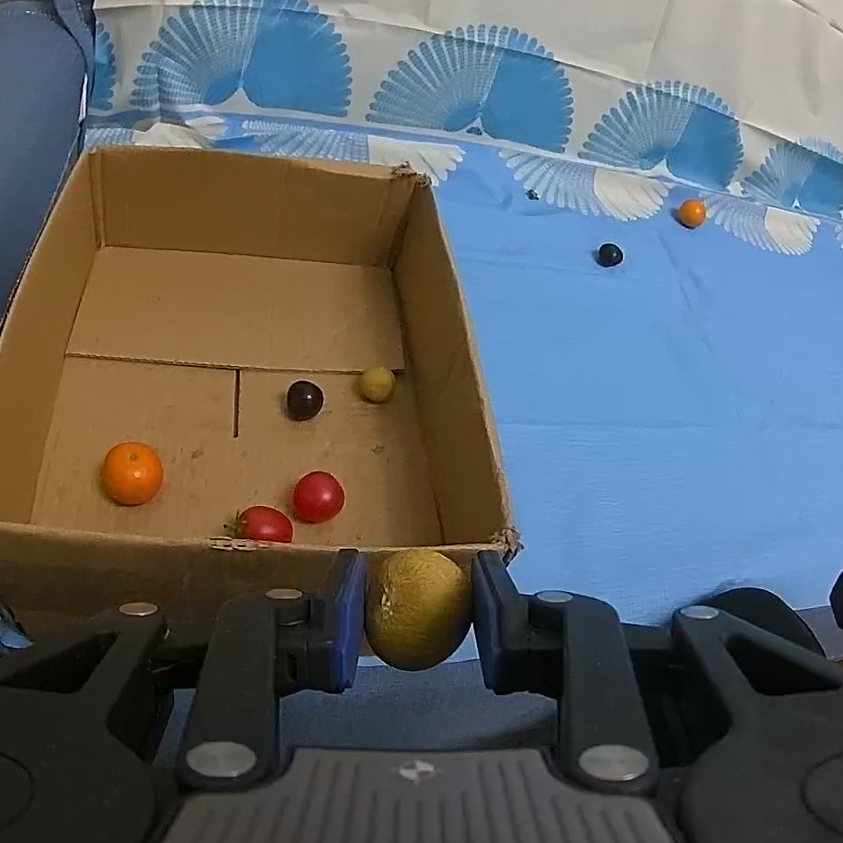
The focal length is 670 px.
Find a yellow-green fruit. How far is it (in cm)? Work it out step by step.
Location: (417, 595)
Edge pixels: (418, 550), (418, 670)
Size in the image = 670 − 550 = 120 px
True size ≈ 2.5 cm
Distance from the camera = focal length × true size / size in the image = 670 × 2.5 / 120 = 14.0 cm
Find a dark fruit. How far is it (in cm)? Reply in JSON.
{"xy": [302, 401], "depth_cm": 45.2}
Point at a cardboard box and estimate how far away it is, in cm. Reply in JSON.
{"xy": [187, 283], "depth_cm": 51.6}
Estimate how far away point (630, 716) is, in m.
0.07
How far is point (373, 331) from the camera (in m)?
0.53
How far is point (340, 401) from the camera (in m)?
0.48
